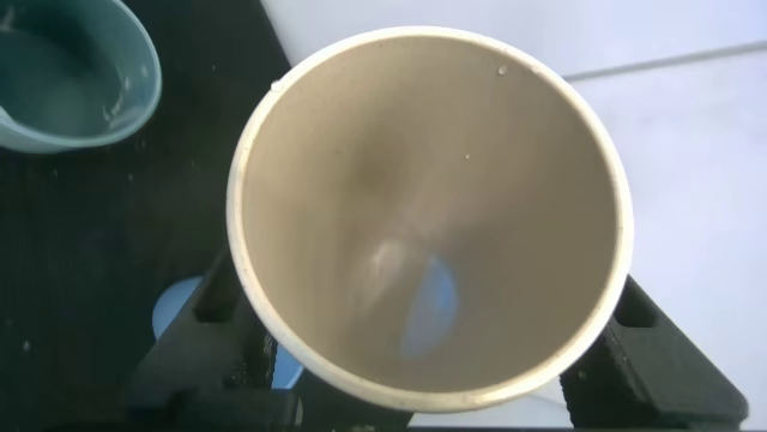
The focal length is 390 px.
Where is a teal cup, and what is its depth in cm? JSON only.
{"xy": [72, 72], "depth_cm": 22.1}
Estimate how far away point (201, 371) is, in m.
0.07
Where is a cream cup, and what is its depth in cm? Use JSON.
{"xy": [433, 205], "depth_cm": 13.1}
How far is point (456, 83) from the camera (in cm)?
9.6
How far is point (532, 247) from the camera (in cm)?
10.1
